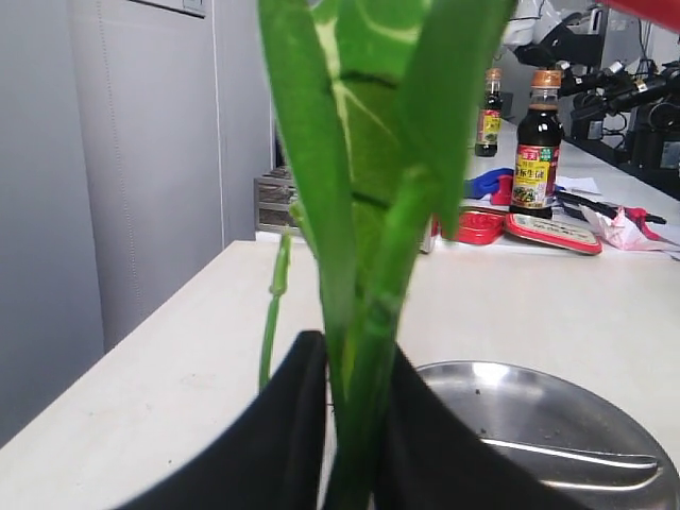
Along the camera's viewing axis, the surface at (148, 217) is 1.190 m out.
The distance from the camera to the surface at (135, 221) comes out to 1.142 m.
Seen from the camera, the surface at (551, 84) lies at a depth of 0.806 m.
Relative to the camera, the surface at (119, 230) sits at a depth of 1.085 m.
distance from the surface at (476, 168) to the surface at (119, 230) is roughly 0.914 m
Seen from the camera, the surface at (516, 164) lies at a depth of 0.846 m.
Relative to the camera, the surface at (581, 326) sits at a depth of 0.538 m.
